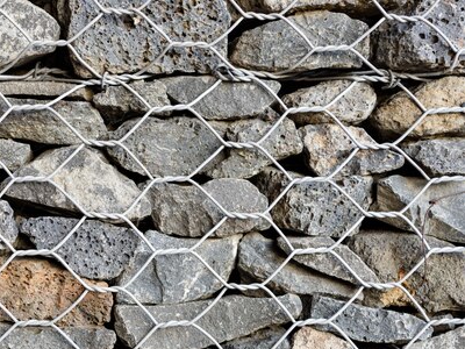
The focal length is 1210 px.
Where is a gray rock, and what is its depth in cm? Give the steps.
Location: (205, 319)
Edges: (116, 333), (300, 307)
Size in the image = sqrt((300 - 116)^2 + (333 - 307)^2) = 186 px
Physical size: about 20.0 cm
Distance from the camera = focal length * physical size / size in the image = 1210 * 20.0 / 186 = 130.1 cm
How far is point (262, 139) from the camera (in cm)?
129.4
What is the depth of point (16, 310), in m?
1.289
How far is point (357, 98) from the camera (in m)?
1.325
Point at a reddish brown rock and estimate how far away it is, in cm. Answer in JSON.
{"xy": [29, 292], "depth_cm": 128.8}
